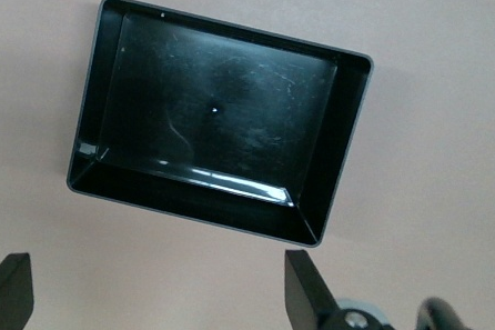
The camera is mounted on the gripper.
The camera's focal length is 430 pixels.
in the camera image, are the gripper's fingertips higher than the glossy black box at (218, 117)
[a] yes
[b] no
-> b
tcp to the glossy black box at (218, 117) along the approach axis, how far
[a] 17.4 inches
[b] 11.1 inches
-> a
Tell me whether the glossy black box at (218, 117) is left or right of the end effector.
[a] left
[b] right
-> b
